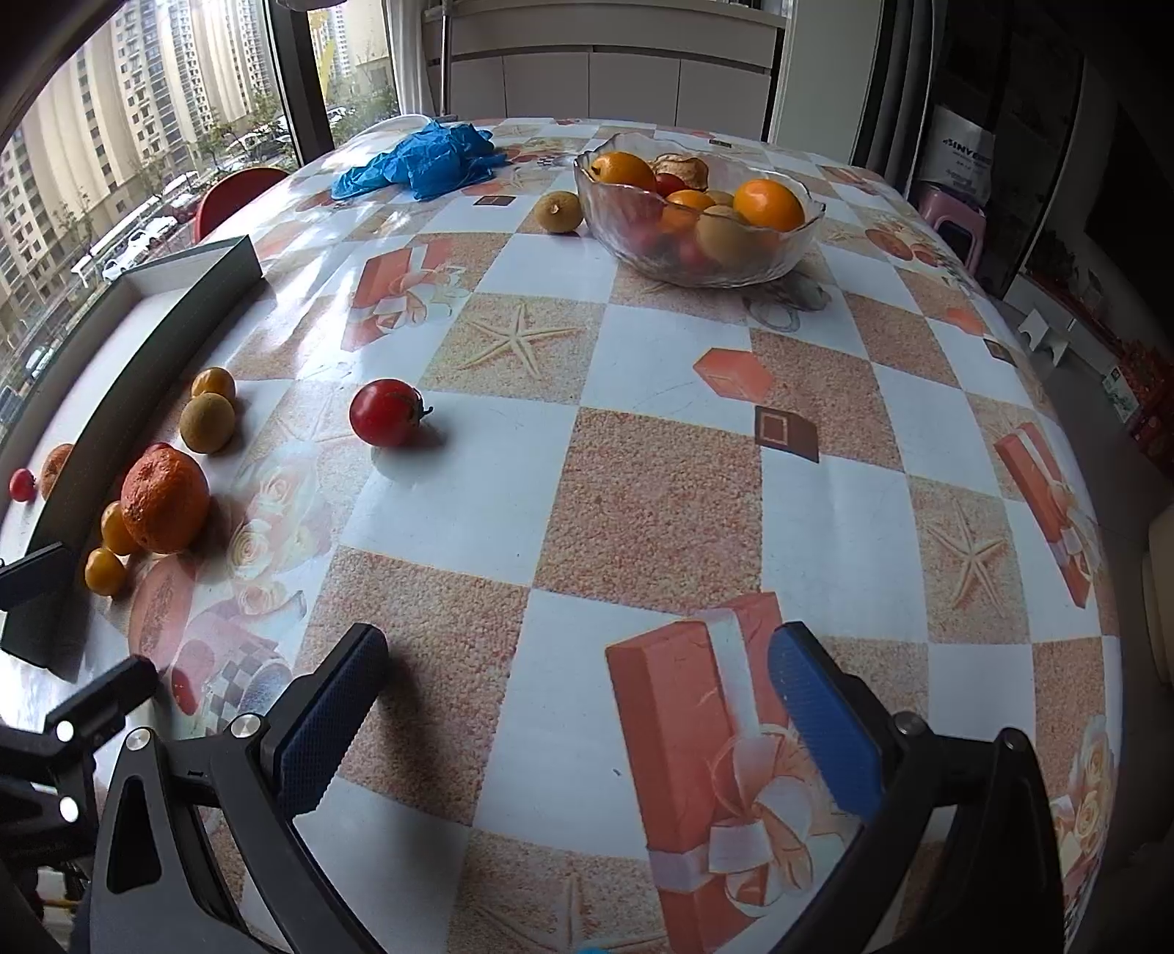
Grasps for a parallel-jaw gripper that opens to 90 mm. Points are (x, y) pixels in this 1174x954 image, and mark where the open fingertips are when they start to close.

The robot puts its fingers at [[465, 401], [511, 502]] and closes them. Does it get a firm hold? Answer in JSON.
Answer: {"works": false, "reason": "misses"}

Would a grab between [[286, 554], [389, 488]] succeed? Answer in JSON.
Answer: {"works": false, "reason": "misses"}

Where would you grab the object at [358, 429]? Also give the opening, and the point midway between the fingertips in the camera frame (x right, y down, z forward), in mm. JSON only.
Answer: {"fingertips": [[342, 456], [442, 398]], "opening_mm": 40, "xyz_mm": [-62, -25, 142]}

